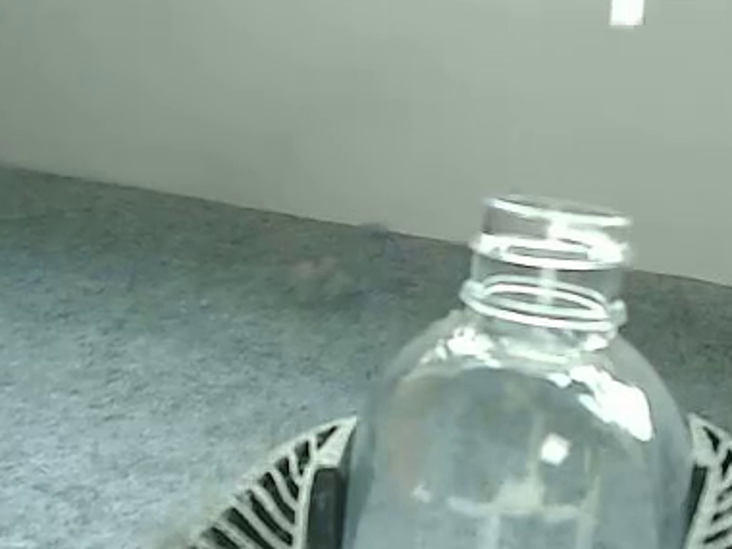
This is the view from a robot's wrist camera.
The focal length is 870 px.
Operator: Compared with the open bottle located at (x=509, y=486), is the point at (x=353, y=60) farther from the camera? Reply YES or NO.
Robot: YES
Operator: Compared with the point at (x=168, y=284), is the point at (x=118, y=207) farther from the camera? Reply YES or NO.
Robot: YES
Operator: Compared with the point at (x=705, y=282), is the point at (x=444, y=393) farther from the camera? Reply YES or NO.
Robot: NO
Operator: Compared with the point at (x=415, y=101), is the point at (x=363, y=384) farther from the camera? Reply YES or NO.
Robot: NO
